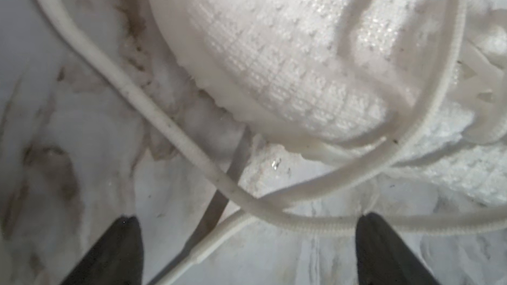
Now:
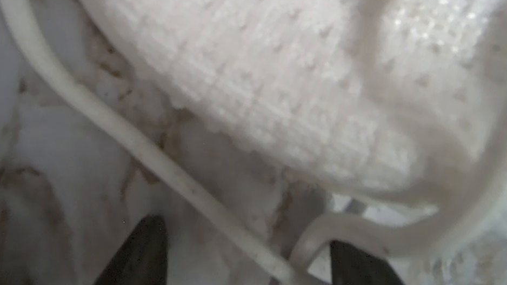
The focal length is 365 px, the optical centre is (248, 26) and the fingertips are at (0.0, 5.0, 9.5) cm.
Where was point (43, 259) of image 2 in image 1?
[52, 234]
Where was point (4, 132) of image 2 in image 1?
[37, 115]
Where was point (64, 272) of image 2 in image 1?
[70, 246]
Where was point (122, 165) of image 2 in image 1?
[135, 143]
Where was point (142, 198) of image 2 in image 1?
[148, 175]
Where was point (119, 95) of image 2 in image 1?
[141, 84]
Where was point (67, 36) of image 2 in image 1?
[105, 35]
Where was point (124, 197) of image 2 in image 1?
[133, 173]
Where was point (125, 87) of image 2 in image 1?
[146, 79]
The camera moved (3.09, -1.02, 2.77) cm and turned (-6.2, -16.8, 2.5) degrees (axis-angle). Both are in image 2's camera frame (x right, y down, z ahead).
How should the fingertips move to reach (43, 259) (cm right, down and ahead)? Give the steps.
Same point in image 1: (52, 234)
Lens distortion: small
Corrected for the turn = (52, 234) rotated by (6.2, 16.8, -2.5) degrees = (187, 173)
Parallax in x = 187 − 43 = 144 px
Pixels from centre = 187 − 248 = -61 px
Depth = (focal length × move right − pixels from centre × move ahead) ÷ parallax = (365 × 3.09 − (-61) × 2.77) ÷ 144 = (1127.85 − (-168.97)) ÷ 144 = 1296.82 ÷ 144 = 9.0 cm
Right of the camera ≈ -5.1 cm
Down from the camera ≈ 5.4 cm
Offset = (right, down, depth) − fingertips = (-5.1, 5.4, 9.0) − (0.0, 5.0, 9.5) = (-5.1, 0.4, -0.5) cm
Is that point where the fingertips would close? no
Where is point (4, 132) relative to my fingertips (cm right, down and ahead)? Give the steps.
Same point in image 1: (37, 115)
Lens distortion: small
Corrected for the turn = (37, 115) rotated by (6.2, 16.8, -2.5) degrees = (167, 72)
Parallax in x = 167 − 4 = 163 px
Pixels from centre = 167 − 248 = -81 px
Depth = (focal length × move right − pixels from centre × move ahead) ÷ parallax = (365 × 3.09 − (-81) × 2.77) ÷ 163 = (1127.85 − (-224.37)) ÷ 163 = 1352.22 ÷ 163 = 8.3 cm
Right of the camera ≈ -5.6 cm
Down from the camera ≈ 2.2 cm
Offset = (right, down, depth) − fingertips = (-5.6, 2.2, 8.3) − (0.0, 5.0, 9.5) = (-5.6, -2.8, -1.2) cm
Is that point where the fingertips would close? no
